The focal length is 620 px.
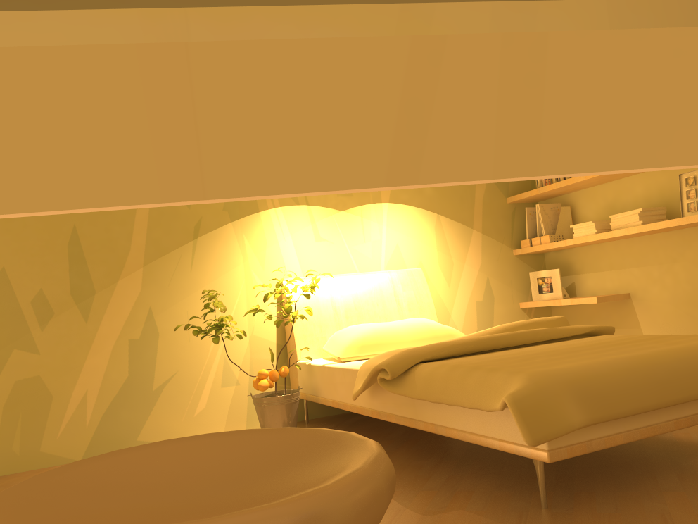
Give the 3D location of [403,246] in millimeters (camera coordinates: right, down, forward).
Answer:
(379, -105, 4341)

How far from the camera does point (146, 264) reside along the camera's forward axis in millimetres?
3617

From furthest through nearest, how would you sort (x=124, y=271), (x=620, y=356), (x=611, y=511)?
1. (x=124, y=271)
2. (x=620, y=356)
3. (x=611, y=511)

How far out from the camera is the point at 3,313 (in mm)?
3289

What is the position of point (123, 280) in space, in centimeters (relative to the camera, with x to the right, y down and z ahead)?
(-129, 11, 355)

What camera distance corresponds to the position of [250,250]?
3886 mm

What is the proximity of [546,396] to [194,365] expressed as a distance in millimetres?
2411

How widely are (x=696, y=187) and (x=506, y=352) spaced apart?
180cm

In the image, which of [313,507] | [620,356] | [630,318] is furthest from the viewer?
[630,318]

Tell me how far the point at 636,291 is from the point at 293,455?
158 inches

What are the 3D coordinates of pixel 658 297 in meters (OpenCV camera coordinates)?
(1.96, 0.23, 3.96)

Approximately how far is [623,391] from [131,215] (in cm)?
279

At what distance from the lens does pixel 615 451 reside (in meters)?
2.48

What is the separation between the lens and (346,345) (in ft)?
11.2

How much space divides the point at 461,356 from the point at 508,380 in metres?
0.77

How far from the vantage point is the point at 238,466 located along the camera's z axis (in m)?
0.61

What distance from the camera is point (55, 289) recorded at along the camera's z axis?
11.2 feet

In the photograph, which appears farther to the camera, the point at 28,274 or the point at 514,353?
the point at 28,274

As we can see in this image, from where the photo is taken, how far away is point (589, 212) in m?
4.42

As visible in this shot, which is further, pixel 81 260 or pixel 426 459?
pixel 81 260

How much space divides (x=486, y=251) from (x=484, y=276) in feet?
0.61

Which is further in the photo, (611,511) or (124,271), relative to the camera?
(124,271)

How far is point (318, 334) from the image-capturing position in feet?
12.5
